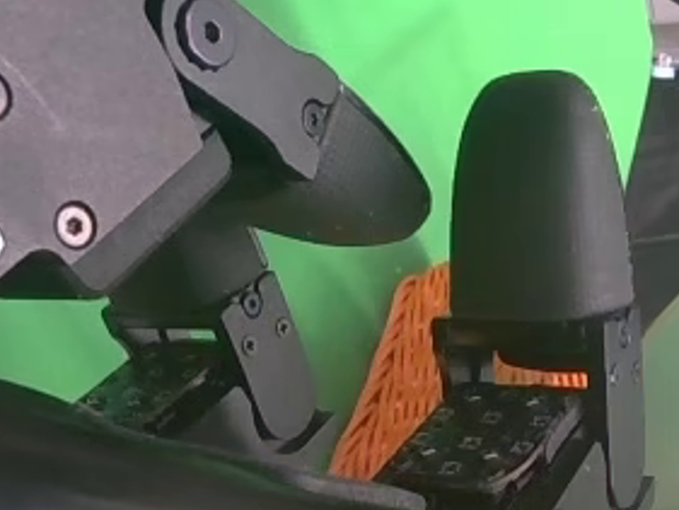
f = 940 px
* **the spot at column 353, row 378 depth from viewpoint (inches):** 16
* **the spot at column 322, row 269 camera distance (inches):** 15
* **the spot at column 25, row 175 depth from viewpoint (inches):** 4
* **farther item, the spot at column 158, row 187 vs the spot at column 559, row 269:** spot at column 559, row 269
* **the spot at column 213, row 59 distance from viewpoint (inches):** 5
* **the spot at column 409, row 267 distance from viewpoint (inches):** 18
* **the spot at column 353, row 378 to the spot at column 559, row 269 straight line (inches):** 10
* **real distance the spot at column 158, row 187 to the spot at column 409, row 267 (inches):** 14
